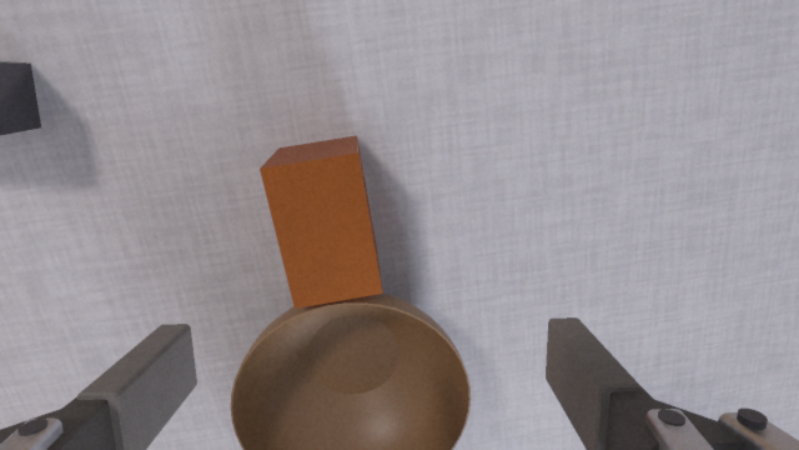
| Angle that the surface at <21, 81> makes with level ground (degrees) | 90 |
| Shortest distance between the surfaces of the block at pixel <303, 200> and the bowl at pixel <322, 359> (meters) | 0.004 |
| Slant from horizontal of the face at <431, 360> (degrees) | 42 |
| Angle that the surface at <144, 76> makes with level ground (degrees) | 0 |
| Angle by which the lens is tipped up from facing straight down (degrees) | 19 |
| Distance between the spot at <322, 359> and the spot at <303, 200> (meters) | 0.163 |
